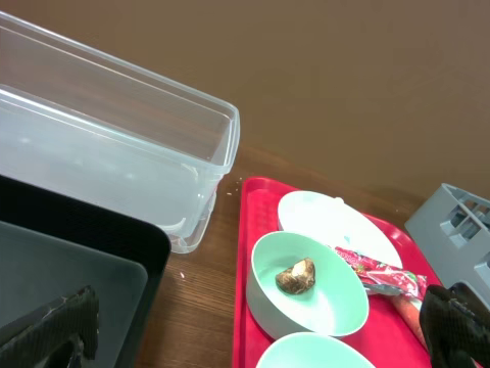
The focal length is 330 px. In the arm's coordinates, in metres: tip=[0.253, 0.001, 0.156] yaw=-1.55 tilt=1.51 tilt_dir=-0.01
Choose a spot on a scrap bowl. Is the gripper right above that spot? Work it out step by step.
Scrap bowl: pixel (308, 286)
Spot straight below the gripper: below the picture
Error right in the picture ≈ 0.115 m
Error up in the picture ≈ 0.174 m
Picture right, in the arm's axes = (cos(yaw), sin(yaw)) = (cos(-1.55), sin(-1.55)) = (0.021, -1.000)
Picture up, in the arm's axes = (-sin(yaw), cos(yaw)) = (1.000, 0.021)
Move = error right × picture right + error up × picture up = 0.115 × (0.021, -1.000) + 0.174 × (1.000, 0.021) = (0.176, -0.111) m
New position = tip + move = (0.253, 0.001) + (0.176, -0.111) = (0.429, -0.110) m
Distance to move = √(0.176² + (-0.111)²) = 0.208 m
Lined up (within 0.02 m)? 0.208 ≥ 0.02, so no
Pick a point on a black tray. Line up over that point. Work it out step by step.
Black tray: pixel (38, 266)
Spot straight below the gripper: below the picture
Error right in the picture ≈ -0.118 m
Error up in the picture ≈ 0.125 m
Picture right, in the arm's axes = (cos(yaw), sin(yaw)) = (cos(-1.55), sin(-1.55)) = (0.021, -1.000)
Picture up, in the arm's axes = (-sin(yaw), cos(yaw)) = (1.000, 0.021)
Move = error right × picture right + error up × picture up = -0.118 × (0.021, -1.000) + 0.125 × (1.000, 0.021) = (0.123, 0.121) m
New position = tip + move = (0.253, 0.001) + (0.123, 0.121) = (0.376, 0.122) m
Distance to move = √(0.123² + 0.121²) = 0.173 m
Lined up to begin with (within 0.02 m)? 0.173 ≥ 0.02, so no
